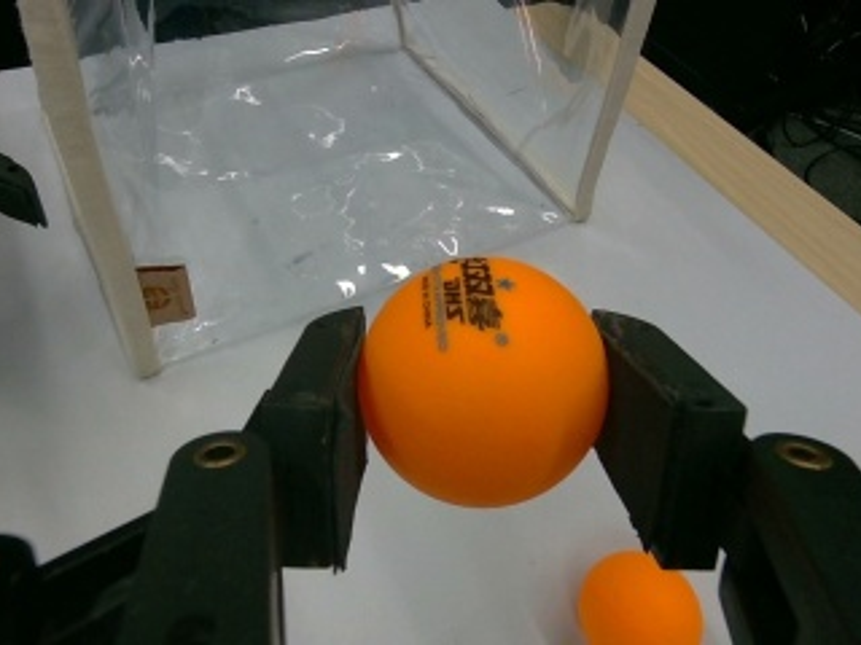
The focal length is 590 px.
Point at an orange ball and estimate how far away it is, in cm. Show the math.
Position in the image: (639, 606)
Endpoints: (579, 597), (695, 597)
Size in pixels = 695 - 579 = 116 px
Actual size ≈ 3.7 cm
Distance from the camera = focal length · actual size / size in pixels = 590 · 3.7 / 116 = 18.8 cm
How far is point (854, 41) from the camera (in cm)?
155.2
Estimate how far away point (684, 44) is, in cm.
148.3
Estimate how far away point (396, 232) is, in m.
0.321
